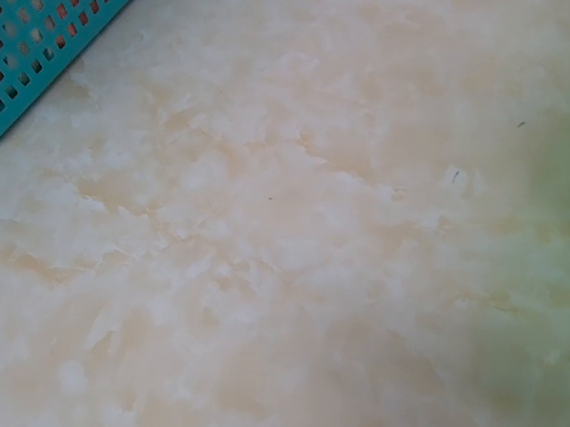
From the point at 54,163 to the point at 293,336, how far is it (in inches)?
7.23

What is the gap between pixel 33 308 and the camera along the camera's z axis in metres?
0.241

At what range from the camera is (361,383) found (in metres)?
0.192

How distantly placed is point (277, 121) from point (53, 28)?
0.483 feet

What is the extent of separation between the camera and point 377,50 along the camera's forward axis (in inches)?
11.27

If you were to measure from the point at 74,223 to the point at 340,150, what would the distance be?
0.156 m

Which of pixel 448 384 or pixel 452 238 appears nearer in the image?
pixel 448 384

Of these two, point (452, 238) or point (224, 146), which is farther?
point (224, 146)

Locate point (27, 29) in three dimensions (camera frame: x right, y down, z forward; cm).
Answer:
(-14.6, -9.6, 28.2)

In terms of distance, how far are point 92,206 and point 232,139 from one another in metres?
0.089

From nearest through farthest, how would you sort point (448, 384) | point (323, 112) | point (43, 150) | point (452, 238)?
1. point (448, 384)
2. point (452, 238)
3. point (323, 112)
4. point (43, 150)

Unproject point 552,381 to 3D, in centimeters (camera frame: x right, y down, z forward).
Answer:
(11.8, 6.9, 17.8)

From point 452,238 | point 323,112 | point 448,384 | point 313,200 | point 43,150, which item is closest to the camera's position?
point 448,384

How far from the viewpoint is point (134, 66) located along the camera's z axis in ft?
1.035

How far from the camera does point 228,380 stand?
0.669 feet

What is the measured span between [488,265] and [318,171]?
0.101 metres

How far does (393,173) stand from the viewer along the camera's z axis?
0.794 feet

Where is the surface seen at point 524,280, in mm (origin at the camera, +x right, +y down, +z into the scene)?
(115, 30, 201)

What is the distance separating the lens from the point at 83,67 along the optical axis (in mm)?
324

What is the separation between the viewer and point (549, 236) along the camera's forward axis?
21.0 centimetres

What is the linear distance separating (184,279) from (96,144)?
0.110 m

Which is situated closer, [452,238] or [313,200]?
[452,238]

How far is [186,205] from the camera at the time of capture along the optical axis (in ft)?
0.839
